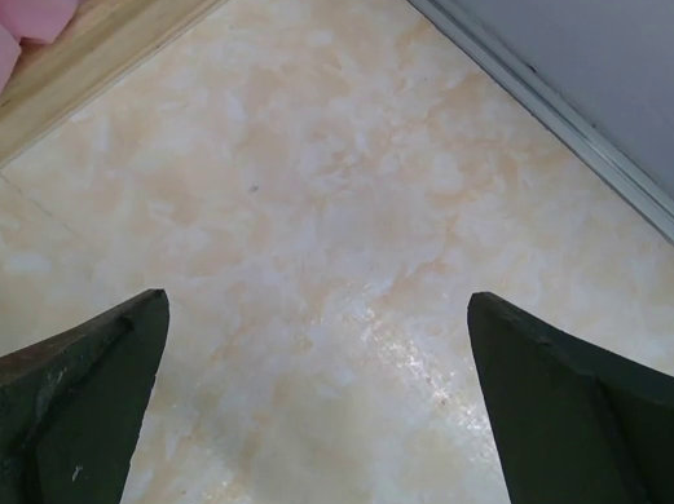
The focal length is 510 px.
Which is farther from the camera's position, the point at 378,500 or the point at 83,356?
the point at 378,500

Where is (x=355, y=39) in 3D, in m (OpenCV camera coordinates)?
(0.012, -0.142, 0.334)

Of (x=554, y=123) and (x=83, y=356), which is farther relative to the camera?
(x=554, y=123)

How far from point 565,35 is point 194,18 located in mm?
253

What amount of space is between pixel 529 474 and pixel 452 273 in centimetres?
20.0

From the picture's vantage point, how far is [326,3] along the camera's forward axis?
13.33 inches

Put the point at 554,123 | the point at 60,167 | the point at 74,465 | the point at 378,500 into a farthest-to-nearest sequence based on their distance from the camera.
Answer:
the point at 554,123, the point at 60,167, the point at 378,500, the point at 74,465

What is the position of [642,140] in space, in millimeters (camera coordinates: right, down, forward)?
(216, -79, 355)

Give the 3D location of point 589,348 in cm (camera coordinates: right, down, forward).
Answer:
(5.1, 1.9, 10.2)

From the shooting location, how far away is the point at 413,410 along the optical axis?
0.285 m

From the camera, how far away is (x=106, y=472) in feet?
0.366

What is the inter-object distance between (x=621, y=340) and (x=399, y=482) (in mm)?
157

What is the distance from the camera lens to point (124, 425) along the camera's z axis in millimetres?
121

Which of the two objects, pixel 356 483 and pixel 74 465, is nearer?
pixel 74 465

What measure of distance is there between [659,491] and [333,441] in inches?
8.92

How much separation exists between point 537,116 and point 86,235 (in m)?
0.296

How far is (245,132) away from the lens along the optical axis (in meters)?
0.313

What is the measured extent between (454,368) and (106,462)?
0.712 ft

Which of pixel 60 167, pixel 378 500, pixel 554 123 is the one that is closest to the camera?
pixel 378 500

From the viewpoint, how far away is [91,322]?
0.387ft

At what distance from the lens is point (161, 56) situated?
32.0 centimetres

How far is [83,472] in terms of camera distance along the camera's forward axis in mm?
101

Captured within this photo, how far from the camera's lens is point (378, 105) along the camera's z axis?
32.5 cm
